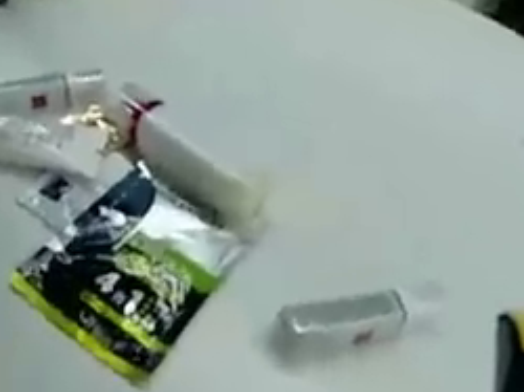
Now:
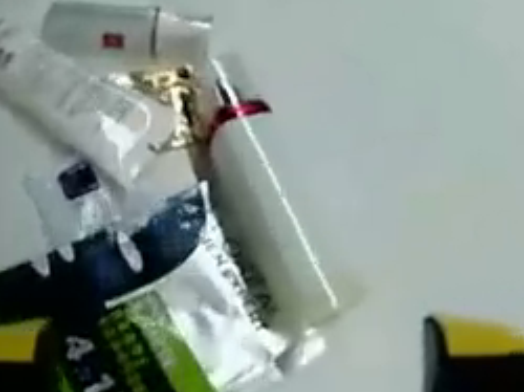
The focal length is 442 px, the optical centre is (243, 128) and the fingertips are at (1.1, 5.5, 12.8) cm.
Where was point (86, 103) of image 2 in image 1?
[44, 137]
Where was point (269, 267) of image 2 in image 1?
[206, 188]
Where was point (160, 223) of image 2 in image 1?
[124, 193]
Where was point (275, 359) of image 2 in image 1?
[240, 242]
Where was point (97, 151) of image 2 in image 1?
[64, 163]
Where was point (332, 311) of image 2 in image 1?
[257, 202]
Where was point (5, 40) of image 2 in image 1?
out of view
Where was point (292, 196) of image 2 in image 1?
[200, 144]
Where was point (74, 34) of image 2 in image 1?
[11, 102]
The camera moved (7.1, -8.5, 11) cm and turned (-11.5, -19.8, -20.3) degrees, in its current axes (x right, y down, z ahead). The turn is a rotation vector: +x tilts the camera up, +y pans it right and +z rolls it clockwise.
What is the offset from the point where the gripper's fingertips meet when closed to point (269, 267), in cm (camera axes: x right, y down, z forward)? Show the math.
In image 1: (206, 188)
Lens distortion: small
Without the rotation = (206, 188) rotated by (11.5, 19.8, 20.3) degrees = (355, 111)
Shift in y = 111 - 267 = -156 px
Pixels from centre = 111 - 128 = -17 px
Depth = (focal length * move down - pixels from centre * move ahead) / shift = (442 * (-8.5) - (-17) * 11) / (-156) = (-3757 - (-187)) / (-156) = -3570 / (-156) = 22.9 cm
Right of the camera ≈ 1.4 cm
Down from the camera ≈ 7.5 cm
From the fingertips = (right, down, depth) - fingertips = (1.4, 7.5, 22.9) - (1.1, 5.5, 12.8) = (0.3, 2.0, 10.1) cm
Would closing now pinch that exact spot? no
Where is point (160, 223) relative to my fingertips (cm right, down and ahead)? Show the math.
In image 1: (124, 193)
Lens distortion: small
Without the rotation = (124, 193) rotated by (11.5, 19.8, 20.3) degrees = (278, 87)
Shift in y = 87 - 223 = -136 px
Pixels from centre = 87 - 128 = -41 px
Depth = (focal length * move down - pixels from centre * move ahead) / shift = (442 * (-8.5) - (-41) * 11) / (-136) = (-3757 - (-451)) / (-136) = -3306 / (-136) = 24.3 cm
Right of the camera ≈ -4.7 cm
Down from the camera ≈ 5.4 cm
From the fingertips = (right, down, depth) - fingertips = (-4.7, 5.4, 24.3) - (1.1, 5.5, 12.8) = (-5.8, -0.1, 11.5) cm
Would closing now pinch that exact spot? no
